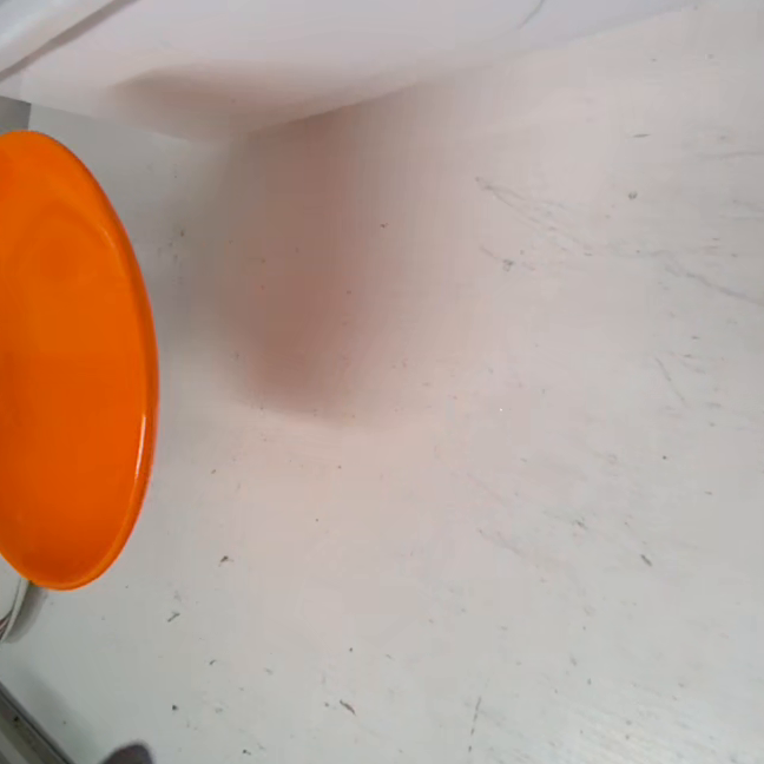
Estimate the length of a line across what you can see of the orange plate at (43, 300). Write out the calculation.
Actual size ≈ 15.6 cm
Opposite edges: (9, 135), (86, 582)
Apparent size = √((86 - 9)² + (582 - 135)²) = 454 px
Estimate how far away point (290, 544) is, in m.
0.362
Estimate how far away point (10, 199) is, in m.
0.311
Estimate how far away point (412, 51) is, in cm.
27.6
